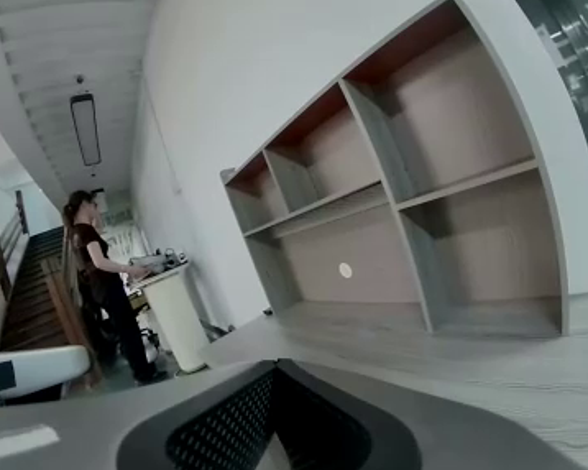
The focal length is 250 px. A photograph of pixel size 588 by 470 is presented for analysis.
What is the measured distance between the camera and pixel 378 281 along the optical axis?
0.687 m

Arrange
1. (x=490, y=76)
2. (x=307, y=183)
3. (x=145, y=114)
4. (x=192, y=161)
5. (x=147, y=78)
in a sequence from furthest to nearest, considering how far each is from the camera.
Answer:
(x=145, y=114) → (x=147, y=78) → (x=192, y=161) → (x=307, y=183) → (x=490, y=76)

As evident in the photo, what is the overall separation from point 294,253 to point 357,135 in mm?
494

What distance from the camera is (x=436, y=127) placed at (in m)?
0.450

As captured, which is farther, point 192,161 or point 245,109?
point 192,161

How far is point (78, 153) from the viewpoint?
245.2cm

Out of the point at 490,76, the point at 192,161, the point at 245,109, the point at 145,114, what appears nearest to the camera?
the point at 490,76

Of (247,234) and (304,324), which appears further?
(247,234)

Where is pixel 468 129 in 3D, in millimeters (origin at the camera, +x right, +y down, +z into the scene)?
(336, -203, 404)

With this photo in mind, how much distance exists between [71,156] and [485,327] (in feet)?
13.063

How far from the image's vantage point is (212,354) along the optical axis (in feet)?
2.489

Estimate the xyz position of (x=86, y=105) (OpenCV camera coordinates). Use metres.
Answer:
(-1.657, -1.056, 1.496)

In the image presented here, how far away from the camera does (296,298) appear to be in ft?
3.257

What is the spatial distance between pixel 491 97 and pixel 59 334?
123.39 inches

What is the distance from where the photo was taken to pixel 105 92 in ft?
6.099

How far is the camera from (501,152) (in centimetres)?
37.2

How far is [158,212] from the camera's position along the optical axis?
2556mm

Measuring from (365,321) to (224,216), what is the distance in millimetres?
930

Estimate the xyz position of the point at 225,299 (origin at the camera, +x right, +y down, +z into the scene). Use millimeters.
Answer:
(-479, 458, 1675)

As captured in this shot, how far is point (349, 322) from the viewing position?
2.161 feet

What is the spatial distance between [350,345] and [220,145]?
3.298 feet

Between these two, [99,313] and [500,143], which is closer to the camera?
[500,143]

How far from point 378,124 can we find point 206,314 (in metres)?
2.283
